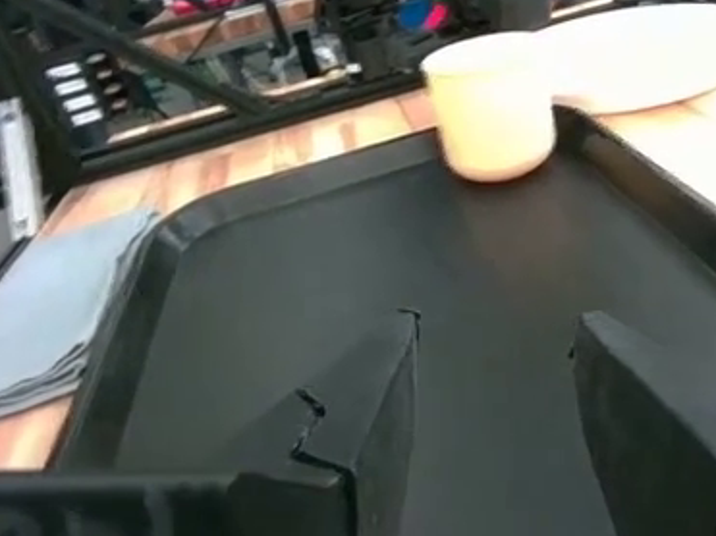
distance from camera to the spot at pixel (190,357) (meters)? 0.396 m.
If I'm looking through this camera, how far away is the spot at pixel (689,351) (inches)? 10.7 in.
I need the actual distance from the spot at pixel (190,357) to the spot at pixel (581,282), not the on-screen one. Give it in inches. 9.2 in.
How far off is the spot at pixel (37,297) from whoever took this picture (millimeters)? 522 mm.
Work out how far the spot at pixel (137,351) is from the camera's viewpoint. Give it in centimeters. 40.5 cm.
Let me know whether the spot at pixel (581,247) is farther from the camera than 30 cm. Yes.
